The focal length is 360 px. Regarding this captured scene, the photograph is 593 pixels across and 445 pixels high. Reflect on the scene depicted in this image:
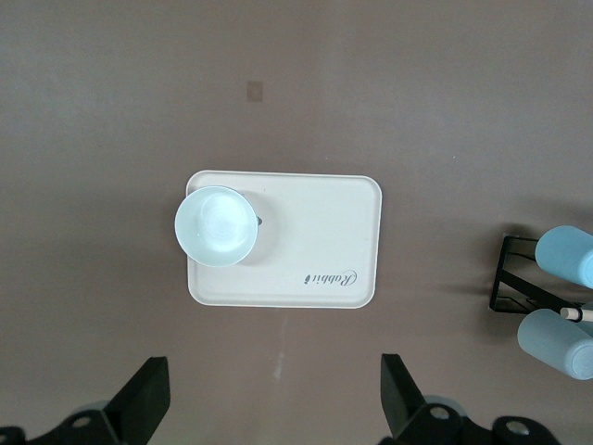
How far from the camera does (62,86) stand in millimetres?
529

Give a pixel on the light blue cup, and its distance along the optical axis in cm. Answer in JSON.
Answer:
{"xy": [564, 257], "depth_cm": 47.0}

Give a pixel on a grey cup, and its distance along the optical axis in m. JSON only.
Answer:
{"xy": [556, 342], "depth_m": 0.476}

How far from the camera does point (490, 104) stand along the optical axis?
1.814ft

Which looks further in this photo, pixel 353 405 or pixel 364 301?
pixel 353 405

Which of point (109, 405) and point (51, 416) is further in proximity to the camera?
point (51, 416)

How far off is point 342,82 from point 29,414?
0.772 metres

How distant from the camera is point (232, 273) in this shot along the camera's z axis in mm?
589

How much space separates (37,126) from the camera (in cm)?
53.8

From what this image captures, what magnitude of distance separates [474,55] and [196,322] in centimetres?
61.1

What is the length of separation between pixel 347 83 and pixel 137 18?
1.052 ft

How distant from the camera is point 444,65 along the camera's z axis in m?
0.540

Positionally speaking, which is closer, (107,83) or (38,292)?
(107,83)

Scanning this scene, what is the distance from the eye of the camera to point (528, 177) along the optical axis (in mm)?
577

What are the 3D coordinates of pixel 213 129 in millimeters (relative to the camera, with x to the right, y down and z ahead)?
(-131, -148, 547)

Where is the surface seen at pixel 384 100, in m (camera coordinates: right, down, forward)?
(0.131, -0.192, 0.547)

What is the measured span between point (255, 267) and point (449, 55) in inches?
17.51

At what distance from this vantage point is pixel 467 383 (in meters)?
0.641

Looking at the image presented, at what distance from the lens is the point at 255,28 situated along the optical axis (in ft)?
1.714
